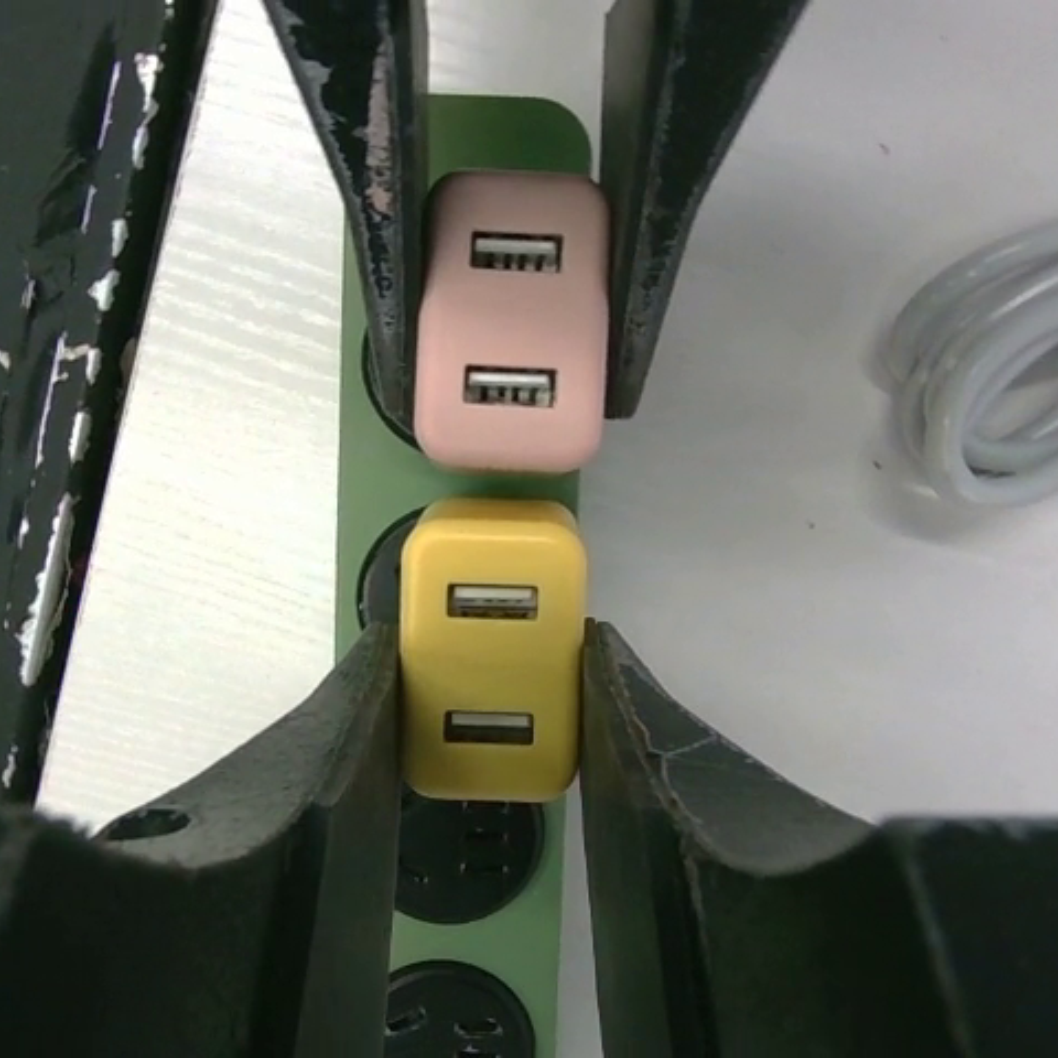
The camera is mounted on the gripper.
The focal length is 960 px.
- If a banner gradually covered the image from the bottom up, which of the green power strip or the black round socket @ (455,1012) would be hidden first?
- The black round socket
- If you cropped rows off the bottom of the photo one at a time, which of the black round socket or the green power strip would disappear first?
- The black round socket
